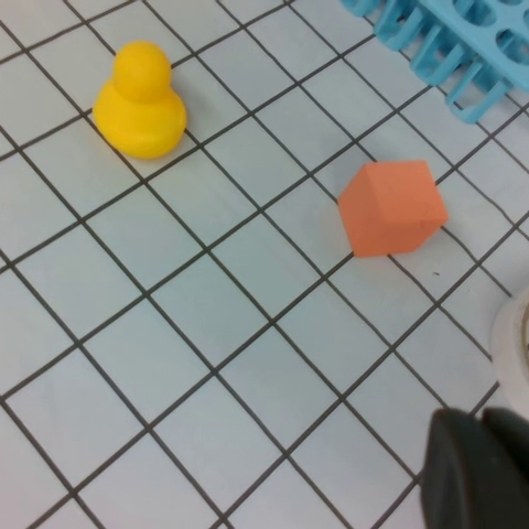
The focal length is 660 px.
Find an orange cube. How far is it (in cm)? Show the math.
Position in the image: (392, 207)
Edge pixels: (342, 224), (438, 190)
Span in pixels = sqrt((438 - 342)^2 + (224 - 190)^2) = 102 px
True span: about 5.1 cm
Depth = focal length * true span / span in pixels = 660 * 5.1 / 102 = 33.0 cm
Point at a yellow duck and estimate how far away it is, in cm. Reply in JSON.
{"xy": [140, 101], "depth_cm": 33.6}
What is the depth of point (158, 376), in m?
0.307
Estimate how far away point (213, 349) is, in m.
0.319
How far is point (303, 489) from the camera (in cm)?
30.0
